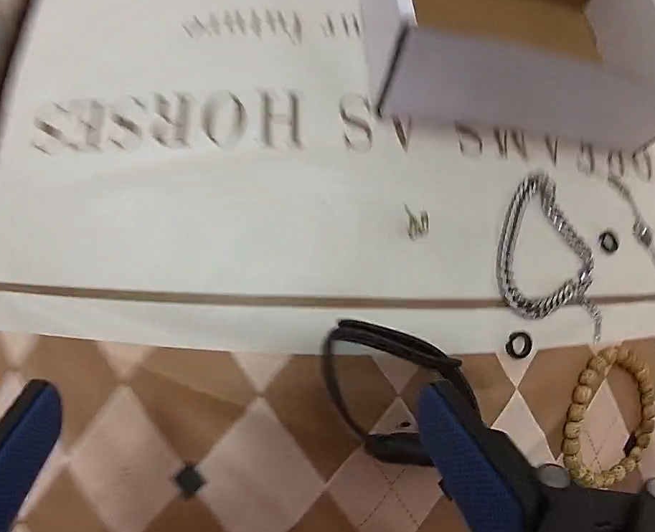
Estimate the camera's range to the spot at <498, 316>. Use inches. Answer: 7.9 inches
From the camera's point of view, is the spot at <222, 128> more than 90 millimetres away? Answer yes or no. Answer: yes
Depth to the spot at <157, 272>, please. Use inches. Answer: 7.4 inches
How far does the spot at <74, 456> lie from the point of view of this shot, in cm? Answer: 16.7 centimetres
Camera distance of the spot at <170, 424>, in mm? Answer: 176 millimetres
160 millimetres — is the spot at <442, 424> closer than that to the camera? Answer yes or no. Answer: yes
